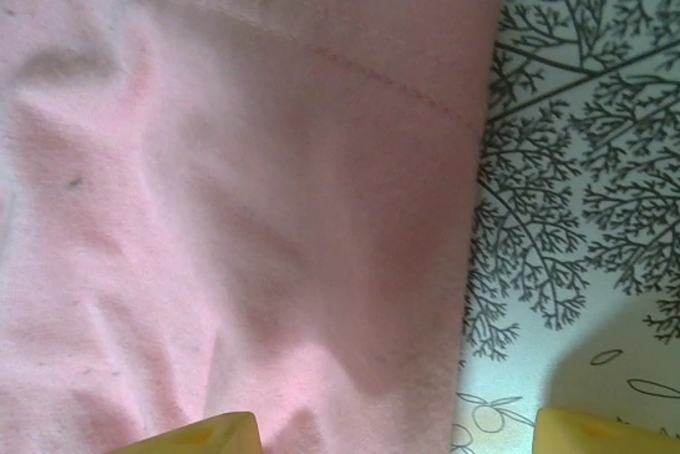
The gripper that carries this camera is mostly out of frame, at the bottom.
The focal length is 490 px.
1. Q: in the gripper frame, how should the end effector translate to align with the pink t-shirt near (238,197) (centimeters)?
left: 3.4 cm, then up: 3.7 cm
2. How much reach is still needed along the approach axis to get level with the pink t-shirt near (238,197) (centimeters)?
3.0 cm
